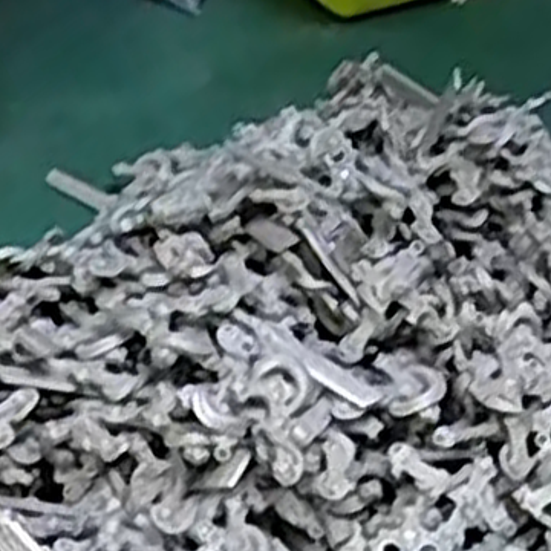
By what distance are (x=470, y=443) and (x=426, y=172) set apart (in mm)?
114

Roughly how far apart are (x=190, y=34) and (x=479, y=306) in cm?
38.1

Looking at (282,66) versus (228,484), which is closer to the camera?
(228,484)

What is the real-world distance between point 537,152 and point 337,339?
130 millimetres

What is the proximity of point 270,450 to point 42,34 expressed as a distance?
1.435 feet

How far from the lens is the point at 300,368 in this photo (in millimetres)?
414

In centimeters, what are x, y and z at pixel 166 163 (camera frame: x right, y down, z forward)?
(-5.6, -5.8, 60.5)

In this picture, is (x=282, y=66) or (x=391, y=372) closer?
(x=391, y=372)

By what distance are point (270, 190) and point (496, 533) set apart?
0.154 meters

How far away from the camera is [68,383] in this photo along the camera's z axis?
1.342 ft

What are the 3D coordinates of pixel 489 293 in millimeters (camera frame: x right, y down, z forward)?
(82, 7, 442)

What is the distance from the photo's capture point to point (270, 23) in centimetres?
77.5

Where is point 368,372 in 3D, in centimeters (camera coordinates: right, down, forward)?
(3.5, 3.7, 43.8)

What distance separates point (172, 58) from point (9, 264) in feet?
1.064

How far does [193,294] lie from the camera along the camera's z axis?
440 millimetres

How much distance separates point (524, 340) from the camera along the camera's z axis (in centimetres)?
43.9

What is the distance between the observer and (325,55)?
74.6 centimetres

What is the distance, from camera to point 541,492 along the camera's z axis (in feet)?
1.356

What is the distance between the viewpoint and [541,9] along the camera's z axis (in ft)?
2.713

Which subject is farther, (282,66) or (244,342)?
(282,66)

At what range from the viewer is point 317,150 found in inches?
18.62
